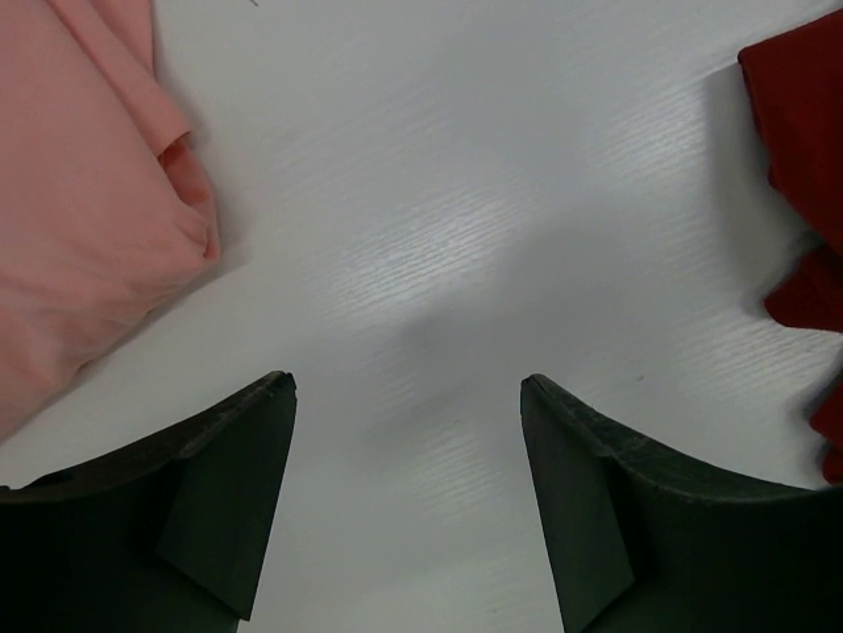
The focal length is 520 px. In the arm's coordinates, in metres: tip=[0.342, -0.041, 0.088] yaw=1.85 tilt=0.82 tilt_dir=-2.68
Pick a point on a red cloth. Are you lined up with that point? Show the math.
Red cloth: pixel (794, 69)
Where the gripper would land if lowered vertically: (444, 347)
Offset right in the image ≈ 0.125 m
Offset up in the image ≈ 0.101 m
Image right, in the arm's axes = (cos(yaw), sin(yaw)) = (cos(1.85), sin(1.85)) = (-0.276, 0.961)
Image up, in the arm's axes = (-sin(yaw), cos(yaw)) = (-0.961, -0.276)
Move = offset right × image right + offset up × image up = 0.125 × (-0.276, 0.961) + 0.101 × (-0.961, -0.276) = (-0.132, 0.092) m
New position = tip + move = (0.342, -0.041) + (-0.132, 0.092) = (0.210, 0.051) m
Length of the move = √((-0.132)² + 0.092²) = 0.161 m
Lined up (within 0.02 m)? 0.161 ≥ 0.02, so no
